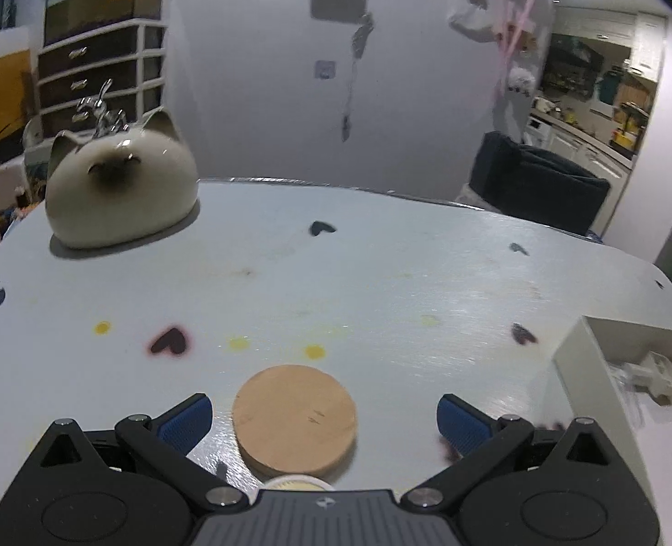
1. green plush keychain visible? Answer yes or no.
No
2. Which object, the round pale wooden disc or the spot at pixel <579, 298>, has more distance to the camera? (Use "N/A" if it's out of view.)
The spot at pixel <579, 298>
